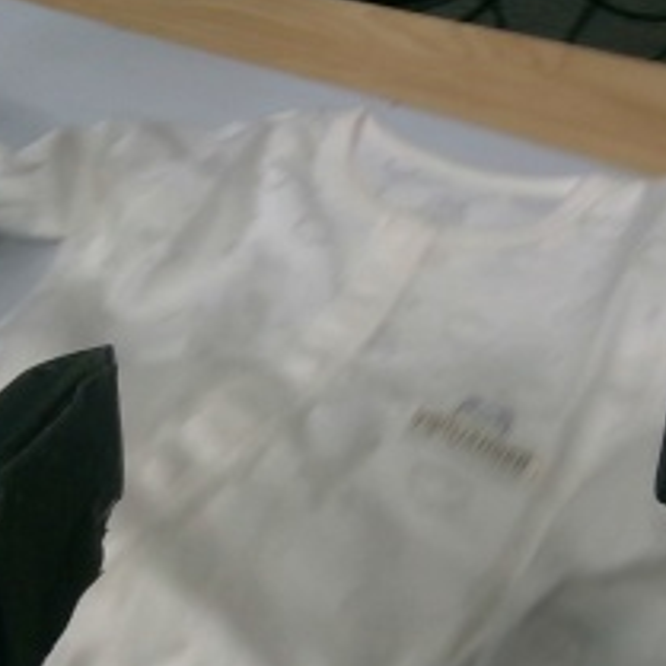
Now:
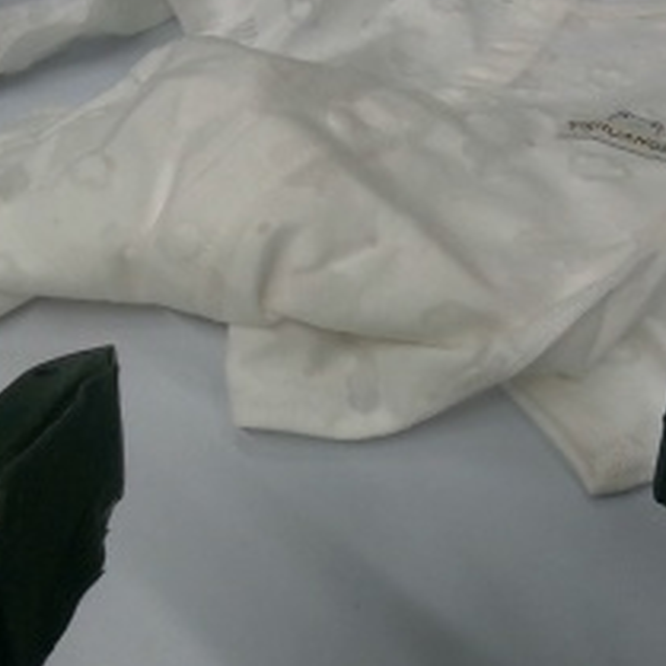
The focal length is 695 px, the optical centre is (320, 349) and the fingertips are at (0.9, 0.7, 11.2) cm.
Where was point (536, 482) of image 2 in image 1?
out of view
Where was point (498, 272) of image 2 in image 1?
out of view
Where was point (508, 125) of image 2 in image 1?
[353, 421]
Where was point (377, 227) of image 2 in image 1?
[186, 629]
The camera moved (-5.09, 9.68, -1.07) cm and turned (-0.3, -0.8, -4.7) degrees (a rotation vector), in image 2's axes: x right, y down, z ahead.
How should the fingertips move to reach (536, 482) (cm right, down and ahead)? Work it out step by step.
Same point in image 1: out of view, so can't triangulate
Depth by eye ≈ 16.9 cm
Right of the camera = (x − centre x) × depth / focal length = (536 − 320) × 16.9 / 695 = 5.3 cm
Down from the camera = (y − centre y) × depth / focal length = (482 − 349) × 16.9 / 695 = 3.2 cm
Offset = (right, down, depth) − fingertips = (5.3, 3.2, 16.9) − (0.9, 0.7, 11.2) = (4.4, 2.5, 5.7) cm
Between the fingers? no
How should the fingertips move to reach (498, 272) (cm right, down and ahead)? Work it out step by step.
Same point in image 1: out of view, so can't triangulate
Depth by eye ≈ 18.5 cm
Right of the camera = (x − centre x) × depth / focal length = (498 − 320) × 18.5 / 695 = 4.7 cm
Down from the camera = (y − centre y) × depth / focal length = (272 − 349) × 18.5 / 695 = -2.0 cm
Offset = (right, down, depth) − fingertips = (4.7, -2.0, 18.5) − (0.9, 0.7, 11.2) = (3.8, -2.7, 7.3) cm
Between the fingers? no
